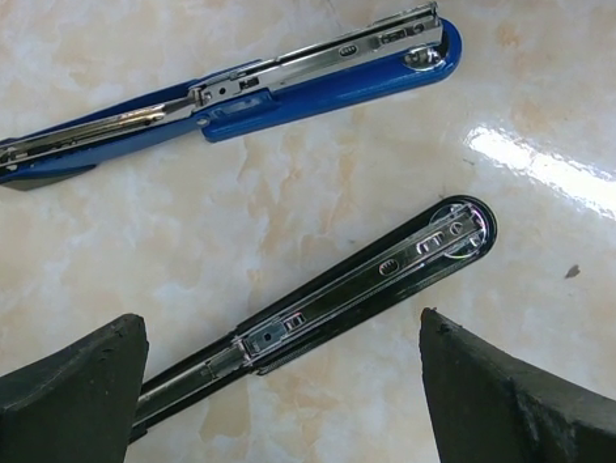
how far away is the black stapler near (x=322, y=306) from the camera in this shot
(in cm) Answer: 25.8 centimeters
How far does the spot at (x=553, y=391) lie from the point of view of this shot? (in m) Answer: 0.088 meters
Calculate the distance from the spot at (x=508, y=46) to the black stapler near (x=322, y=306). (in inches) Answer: 6.9 inches
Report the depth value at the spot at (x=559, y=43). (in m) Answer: 0.287 meters
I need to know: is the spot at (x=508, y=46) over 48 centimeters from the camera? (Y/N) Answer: N
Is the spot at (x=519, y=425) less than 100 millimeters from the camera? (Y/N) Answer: Y
